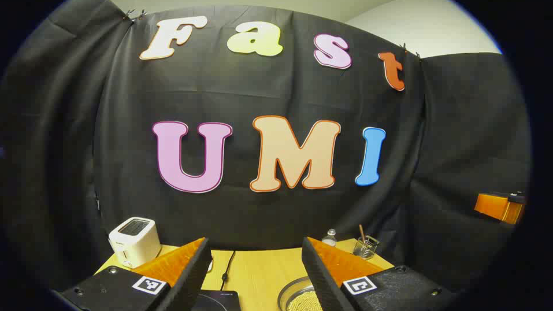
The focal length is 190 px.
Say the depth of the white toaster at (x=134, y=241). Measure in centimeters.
39.6cm
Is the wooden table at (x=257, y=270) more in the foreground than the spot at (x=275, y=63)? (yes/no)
Yes
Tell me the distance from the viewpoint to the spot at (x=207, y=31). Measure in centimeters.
61.7cm
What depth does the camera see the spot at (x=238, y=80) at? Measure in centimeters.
63.7cm
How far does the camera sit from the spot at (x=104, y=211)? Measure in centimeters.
54.0cm
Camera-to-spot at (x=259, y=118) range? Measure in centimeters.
64.5cm
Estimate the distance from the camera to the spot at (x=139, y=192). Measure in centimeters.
58.1cm
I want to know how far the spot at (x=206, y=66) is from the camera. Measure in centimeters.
61.7cm
